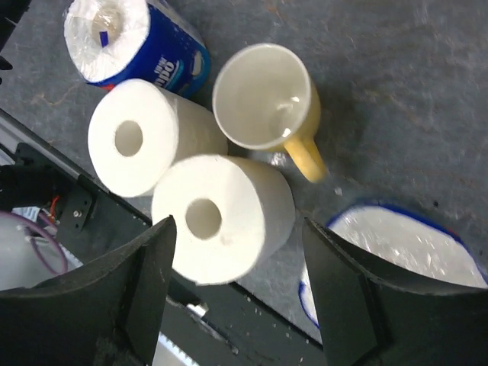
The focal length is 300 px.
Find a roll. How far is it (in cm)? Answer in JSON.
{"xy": [231, 206], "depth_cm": 24.1}
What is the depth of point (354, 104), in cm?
29.9
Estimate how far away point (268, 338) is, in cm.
33.5
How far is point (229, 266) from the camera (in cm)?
24.1
